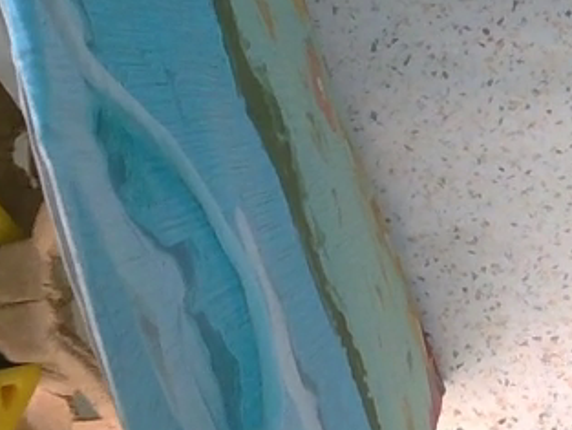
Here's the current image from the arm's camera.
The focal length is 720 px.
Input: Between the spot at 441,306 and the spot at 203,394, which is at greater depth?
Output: the spot at 441,306
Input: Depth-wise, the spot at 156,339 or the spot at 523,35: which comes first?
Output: the spot at 156,339
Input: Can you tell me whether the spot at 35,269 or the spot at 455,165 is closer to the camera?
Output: the spot at 35,269
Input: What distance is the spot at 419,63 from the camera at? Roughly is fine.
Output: 33 centimetres
